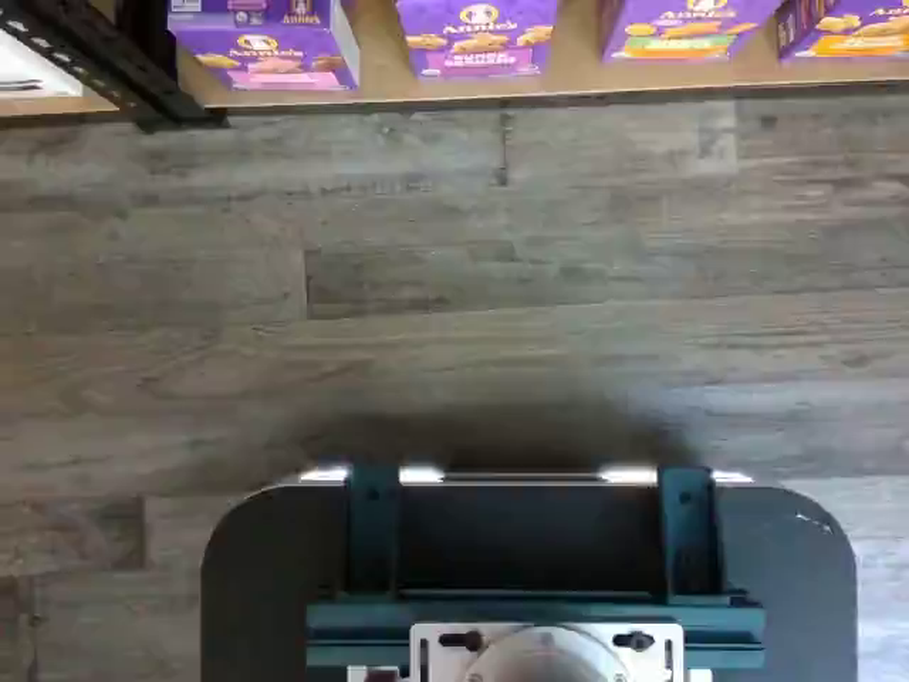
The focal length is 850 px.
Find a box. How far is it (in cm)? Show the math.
Pixel: (257, 43)
Edge pixels: (183, 45), (357, 45)
Size in the image = 357 - 183 = 174 px
Physical size ≈ 17.0 cm
Depth = focal length · physical size / size in the image = 850 · 17.0 / 174 = 83.0 cm
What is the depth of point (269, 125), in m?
1.002
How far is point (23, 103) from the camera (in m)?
0.943
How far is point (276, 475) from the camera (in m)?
0.996
